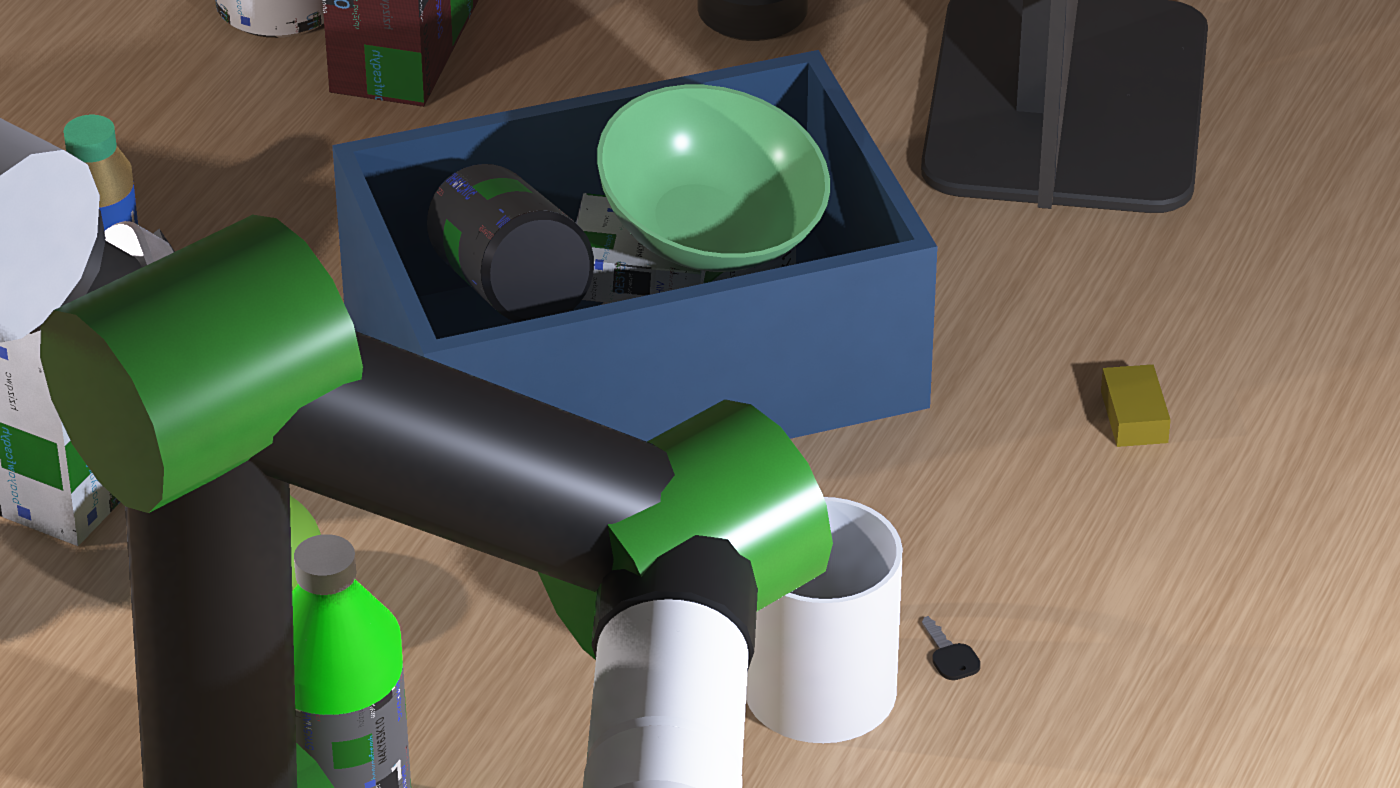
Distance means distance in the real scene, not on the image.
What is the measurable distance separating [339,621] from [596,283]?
393 mm

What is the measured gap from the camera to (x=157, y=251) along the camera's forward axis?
2013mm

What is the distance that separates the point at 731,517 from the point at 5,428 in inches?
23.60

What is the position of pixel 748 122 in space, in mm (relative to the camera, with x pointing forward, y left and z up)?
(2401, -28, 158)

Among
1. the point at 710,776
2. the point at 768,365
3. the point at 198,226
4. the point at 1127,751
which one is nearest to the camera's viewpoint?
the point at 710,776

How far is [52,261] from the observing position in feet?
6.27

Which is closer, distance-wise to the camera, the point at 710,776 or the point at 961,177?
the point at 710,776

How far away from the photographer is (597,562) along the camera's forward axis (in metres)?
1.82

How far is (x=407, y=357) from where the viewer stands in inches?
69.84

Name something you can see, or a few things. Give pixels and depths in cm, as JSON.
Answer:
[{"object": "bottle", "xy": [347, 671], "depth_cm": 203.7}, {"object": "monitor", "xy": [1106, 108], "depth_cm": 260.6}]

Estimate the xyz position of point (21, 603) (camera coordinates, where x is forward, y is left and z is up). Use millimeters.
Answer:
(2274, 375, -116)

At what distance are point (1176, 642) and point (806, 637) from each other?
231 mm

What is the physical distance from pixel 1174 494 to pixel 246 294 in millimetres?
785

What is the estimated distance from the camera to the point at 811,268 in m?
2.31

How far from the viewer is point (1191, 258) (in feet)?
8.22

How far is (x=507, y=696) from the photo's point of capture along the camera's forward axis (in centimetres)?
221.8

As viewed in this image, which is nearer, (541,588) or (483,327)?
(541,588)

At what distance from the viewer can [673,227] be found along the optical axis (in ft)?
7.79
